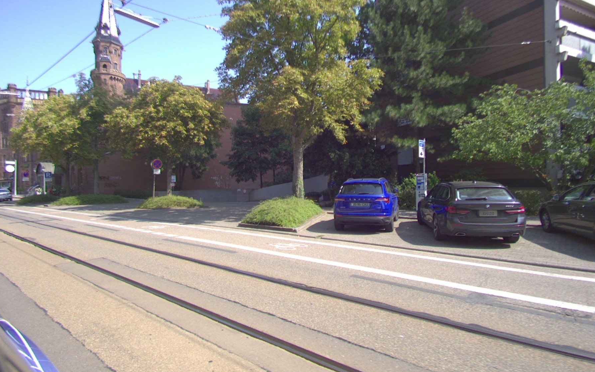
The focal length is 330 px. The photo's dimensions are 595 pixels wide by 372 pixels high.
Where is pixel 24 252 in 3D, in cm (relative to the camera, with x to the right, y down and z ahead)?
(-630, 148, 752)

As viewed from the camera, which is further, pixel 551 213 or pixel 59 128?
pixel 59 128

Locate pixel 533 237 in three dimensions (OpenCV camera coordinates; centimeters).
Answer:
(592, 125, 847)

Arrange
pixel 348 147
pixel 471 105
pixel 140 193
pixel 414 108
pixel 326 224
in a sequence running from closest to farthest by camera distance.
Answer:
pixel 326 224, pixel 414 108, pixel 471 105, pixel 348 147, pixel 140 193

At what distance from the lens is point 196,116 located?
825 inches

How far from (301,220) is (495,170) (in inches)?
482

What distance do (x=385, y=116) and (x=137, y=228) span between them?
39.9 feet

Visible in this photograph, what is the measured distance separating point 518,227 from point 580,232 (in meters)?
2.14

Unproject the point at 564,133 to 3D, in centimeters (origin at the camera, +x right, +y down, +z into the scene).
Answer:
(975, -189, 1230)

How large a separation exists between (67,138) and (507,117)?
2989 cm

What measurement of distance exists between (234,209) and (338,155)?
23.4 ft

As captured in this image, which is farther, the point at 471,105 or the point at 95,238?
the point at 471,105

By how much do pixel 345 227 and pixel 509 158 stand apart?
8.36 meters

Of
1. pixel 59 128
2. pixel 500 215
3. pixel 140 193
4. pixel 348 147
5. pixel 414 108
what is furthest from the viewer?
pixel 140 193

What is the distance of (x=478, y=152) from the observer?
1403 cm

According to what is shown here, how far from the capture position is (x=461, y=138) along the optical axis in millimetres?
14749

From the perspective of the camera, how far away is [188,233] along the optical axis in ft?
33.8

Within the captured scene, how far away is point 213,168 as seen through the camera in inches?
1767

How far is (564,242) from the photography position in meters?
7.85

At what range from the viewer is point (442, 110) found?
1563 centimetres

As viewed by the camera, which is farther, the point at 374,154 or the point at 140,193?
the point at 140,193

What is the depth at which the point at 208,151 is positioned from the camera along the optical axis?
34.1 meters

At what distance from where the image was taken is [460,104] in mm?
14532
